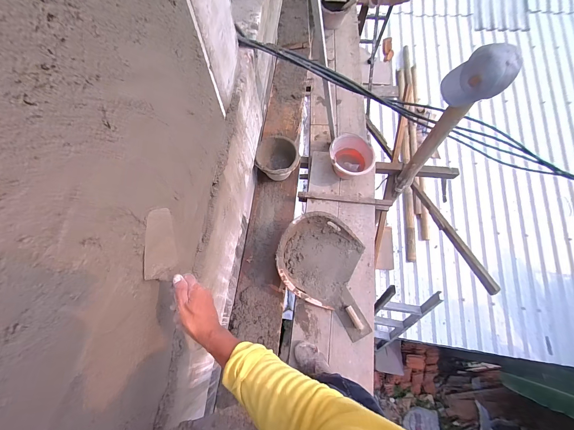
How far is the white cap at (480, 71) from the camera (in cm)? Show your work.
Edge pixels: (448, 104), (517, 47)
True size ≈ 35.4 cm
Apparent size = √((517 - 448)² + (104 - 47)²) = 89 px
Focal length ≈ 260 px
Depth = focal length × true size / apparent size = 260 × 35.4 / 89 = 103.4 cm
